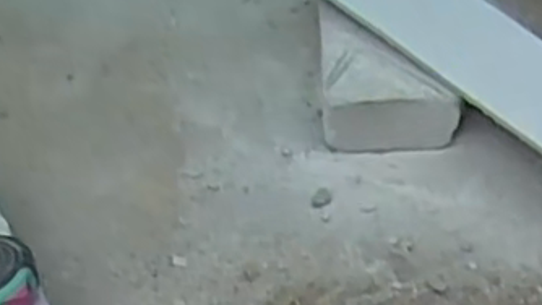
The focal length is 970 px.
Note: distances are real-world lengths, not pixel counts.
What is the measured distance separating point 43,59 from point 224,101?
0.677 ft

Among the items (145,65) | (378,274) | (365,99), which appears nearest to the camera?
(378,274)

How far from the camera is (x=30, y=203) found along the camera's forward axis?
889 mm

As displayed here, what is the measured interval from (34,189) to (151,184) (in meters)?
0.110

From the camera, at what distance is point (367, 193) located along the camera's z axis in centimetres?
90.2

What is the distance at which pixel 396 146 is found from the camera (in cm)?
93.0

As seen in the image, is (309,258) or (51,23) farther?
(51,23)

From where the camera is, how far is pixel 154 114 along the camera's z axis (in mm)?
994

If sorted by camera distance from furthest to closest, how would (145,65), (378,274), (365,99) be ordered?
(145,65) > (365,99) > (378,274)

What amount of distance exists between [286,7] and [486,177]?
33.9 cm

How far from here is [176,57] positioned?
1.093 meters

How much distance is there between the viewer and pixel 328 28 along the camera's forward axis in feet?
3.116

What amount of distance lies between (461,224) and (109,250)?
1.021ft

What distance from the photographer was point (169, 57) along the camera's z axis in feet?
3.576

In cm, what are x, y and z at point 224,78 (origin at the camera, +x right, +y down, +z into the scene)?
(-5.0, -8.0, 104.6)

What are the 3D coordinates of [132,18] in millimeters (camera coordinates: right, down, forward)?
(-160, -154, 1119)

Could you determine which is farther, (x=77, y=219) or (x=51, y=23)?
(x=51, y=23)

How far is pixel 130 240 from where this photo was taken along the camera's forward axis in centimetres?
84.6

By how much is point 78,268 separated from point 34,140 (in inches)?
8.38

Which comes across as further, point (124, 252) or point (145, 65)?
point (145, 65)

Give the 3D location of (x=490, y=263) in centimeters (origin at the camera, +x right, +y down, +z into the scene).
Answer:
(18.4, 9.3, 80.6)

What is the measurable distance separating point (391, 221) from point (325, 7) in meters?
0.232

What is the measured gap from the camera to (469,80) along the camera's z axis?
95.7 centimetres
